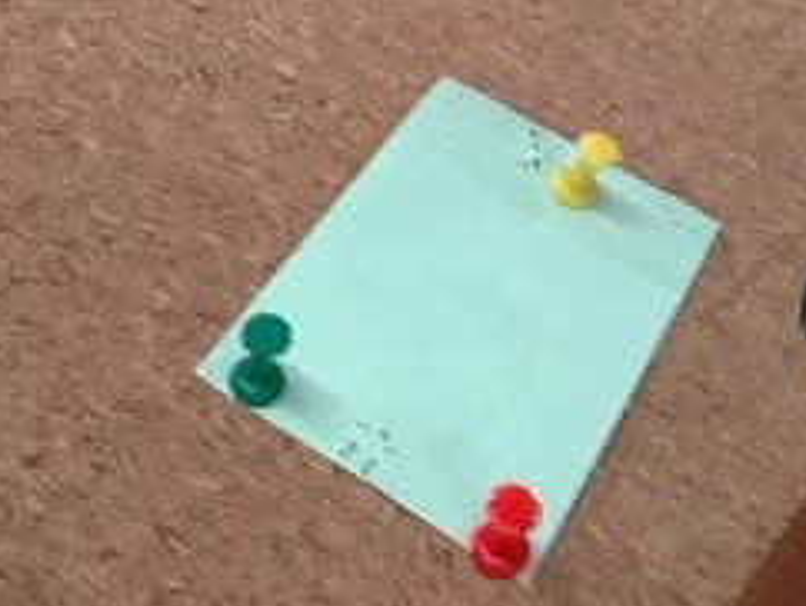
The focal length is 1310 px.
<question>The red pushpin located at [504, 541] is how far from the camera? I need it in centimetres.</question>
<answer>In this image, the depth of the red pushpin located at [504, 541] is roughly 15.9 cm.</answer>
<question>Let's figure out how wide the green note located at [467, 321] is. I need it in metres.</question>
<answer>The true width of the green note located at [467, 321] is 0.051 m.</answer>
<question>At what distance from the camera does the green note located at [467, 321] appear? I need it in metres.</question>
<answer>The camera sees the green note located at [467, 321] at a depth of 0.185 m.</answer>
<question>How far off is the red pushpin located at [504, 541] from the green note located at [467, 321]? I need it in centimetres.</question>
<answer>distance from the green note located at [467, 321] to the red pushpin located at [504, 541] is roughly 3.6 cm</answer>
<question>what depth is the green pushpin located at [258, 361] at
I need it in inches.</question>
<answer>Relative to the camera, the green pushpin located at [258, 361] sits at a depth of 6.7 in.</answer>
